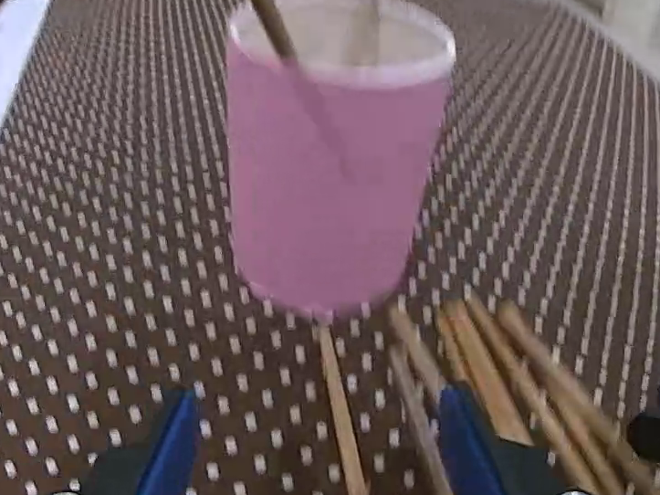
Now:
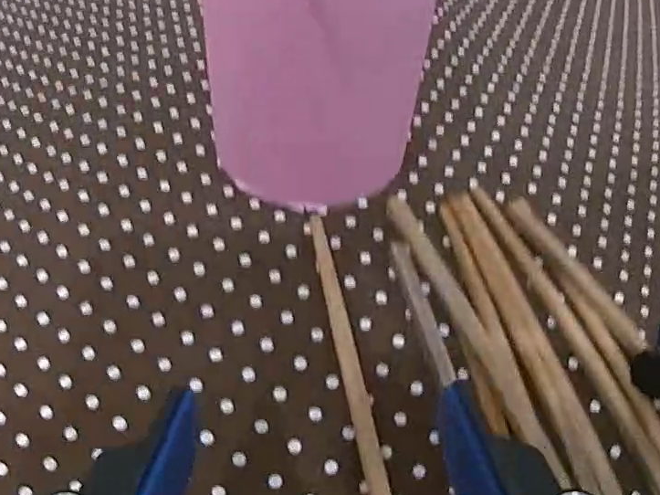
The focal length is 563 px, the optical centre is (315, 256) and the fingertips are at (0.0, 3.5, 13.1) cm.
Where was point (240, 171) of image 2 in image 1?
[255, 277]
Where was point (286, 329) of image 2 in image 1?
[294, 425]
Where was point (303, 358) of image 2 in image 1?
[309, 451]
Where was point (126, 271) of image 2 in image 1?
[150, 364]
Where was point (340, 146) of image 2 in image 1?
[346, 261]
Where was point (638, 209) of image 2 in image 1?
[622, 307]
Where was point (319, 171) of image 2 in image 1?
[327, 282]
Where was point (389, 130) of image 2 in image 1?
[391, 246]
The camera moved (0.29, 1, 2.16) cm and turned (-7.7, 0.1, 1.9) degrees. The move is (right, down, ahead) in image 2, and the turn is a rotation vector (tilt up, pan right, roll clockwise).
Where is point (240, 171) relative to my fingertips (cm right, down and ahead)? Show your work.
In image 1: (255, 277)
Lens distortion: small
Corrected for the turn = (255, 277) rotated by (7.7, -0.1, -1.9) degrees = (253, 203)
Disparity in y = 203 - 171 = 32 px
Pixels from centre = 203 - 256 = -53 px
Depth = (focal length * move down - pixels from centre * move ahead) / disparity = (563 * 1 - (-53) * 2.16) / 32 = (563 - (-114.48)) / 32 = 677.48 / 32 = 21.2 cm
Right of the camera = (x - centre x) * depth / focal length = (240 - 315) * 21.2 / 563 = -2.8 cm
Down from the camera = (y - centre y) * depth / focal length = (171 - 256) * 21.2 / 563 = -3.2 cm
From the fingertips = (right, down, depth) - fingertips = (-2.8, -3.2, 21.2) - (0.0, 3.5, 13.1) = (-2.8, -6.7, 8.1) cm
Would the fingertips close on that exact spot? no
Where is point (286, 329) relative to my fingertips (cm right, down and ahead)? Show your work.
In image 1: (294, 425)
Lens distortion: too large to triangulate
Estimated depth ≈ 17.4 cm
Right of the camera = (x - centre x) * depth / focal length = (286 - 315) * 17.4 / 563 = -0.9 cm
Down from the camera = (y - centre y) * depth / focal length = (329 - 256) * 17.4 / 563 = 2.3 cm
From the fingertips = (right, down, depth) - fingertips = (-0.9, 2.3, 17.4) - (0.0, 3.5, 13.1) = (-0.9, -1.2, 4.3) cm
Would the fingertips close on that exact spot? no
